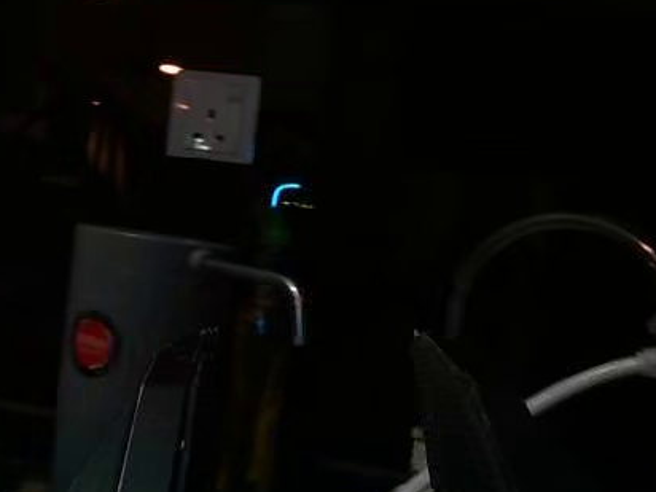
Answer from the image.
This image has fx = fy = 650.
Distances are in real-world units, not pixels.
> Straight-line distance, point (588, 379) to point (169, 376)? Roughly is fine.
about 0.40 m
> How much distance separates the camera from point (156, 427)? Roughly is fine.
about 0.08 m
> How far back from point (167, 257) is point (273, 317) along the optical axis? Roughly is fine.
about 0.07 m
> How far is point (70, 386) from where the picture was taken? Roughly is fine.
about 0.44 m
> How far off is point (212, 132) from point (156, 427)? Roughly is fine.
about 0.52 m
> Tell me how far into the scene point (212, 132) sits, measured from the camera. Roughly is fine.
about 0.57 m
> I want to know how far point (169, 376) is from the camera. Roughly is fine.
about 0.08 m
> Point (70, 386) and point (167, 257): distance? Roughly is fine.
about 0.12 m
